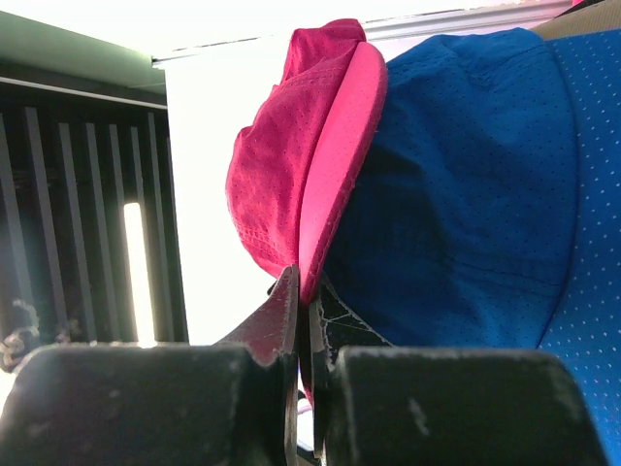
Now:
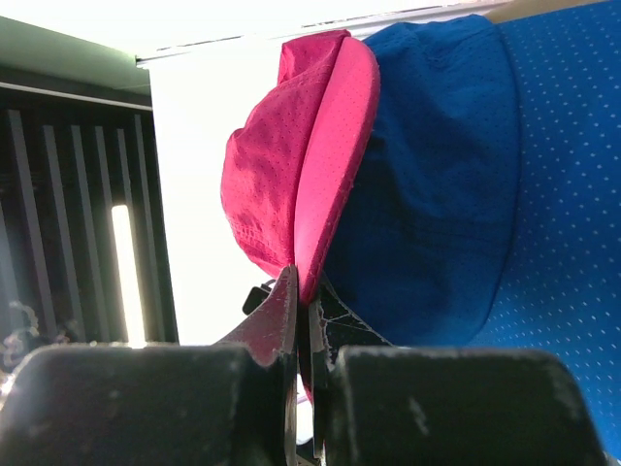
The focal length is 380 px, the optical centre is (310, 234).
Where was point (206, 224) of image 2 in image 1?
[219, 227]
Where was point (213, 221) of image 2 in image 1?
[226, 224]
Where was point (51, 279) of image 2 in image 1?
[64, 275]
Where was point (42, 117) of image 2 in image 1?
[57, 115]
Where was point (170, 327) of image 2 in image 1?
[180, 328]
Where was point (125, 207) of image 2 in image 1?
[137, 205]
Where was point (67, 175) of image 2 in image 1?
[81, 173]
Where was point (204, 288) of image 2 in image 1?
[215, 292]
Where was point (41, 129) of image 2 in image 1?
[56, 126]
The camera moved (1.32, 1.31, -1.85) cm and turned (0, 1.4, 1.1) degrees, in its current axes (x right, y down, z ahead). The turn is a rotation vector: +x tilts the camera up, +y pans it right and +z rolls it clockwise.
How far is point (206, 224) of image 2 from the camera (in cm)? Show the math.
In image 1: (219, 227)
Lens distortion: small
Corrected for the turn = (219, 227) rotated by (0, -1.4, -1.1) degrees = (209, 229)
Parallax in y = 229 - 224 = 5 px, too small to triangulate
Estimated depth ≈ 105.0 cm
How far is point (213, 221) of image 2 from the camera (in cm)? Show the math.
In image 1: (226, 224)
Lens distortion: small
Corrected for the turn = (226, 224) rotated by (0, -1.4, -1.1) degrees = (216, 226)
Parallax in y = 226 - 221 = 5 px, too small to triangulate
Estimated depth ≈ 103.6 cm
